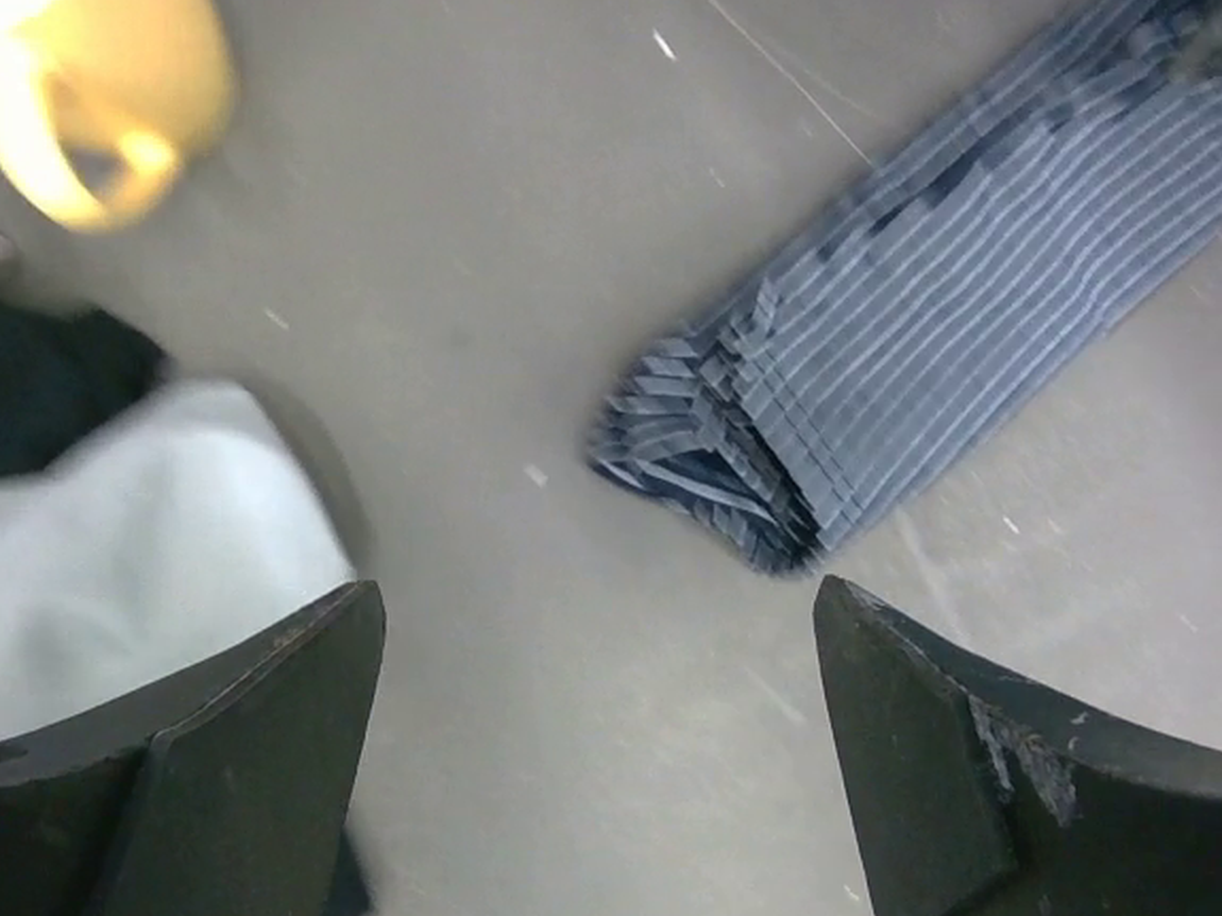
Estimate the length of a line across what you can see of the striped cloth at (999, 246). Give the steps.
Physical span ≈ 24.1 cm
Edges: (675, 507), (1204, 83)
Apparent span = √((1204 - 675)² + (507 - 83)²) = 678 px
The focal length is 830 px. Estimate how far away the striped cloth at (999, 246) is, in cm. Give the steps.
Depth = focal length · physical span / apparent span = 830 · 24.1 / 678 = 29.5 cm
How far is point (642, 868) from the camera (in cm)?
29.0
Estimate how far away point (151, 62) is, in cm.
23.7
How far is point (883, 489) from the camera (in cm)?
29.0
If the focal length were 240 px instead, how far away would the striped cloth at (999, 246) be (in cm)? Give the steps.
Depth = focal length · physical span / apparent span = 240 · 24.1 / 678 = 8.5 cm
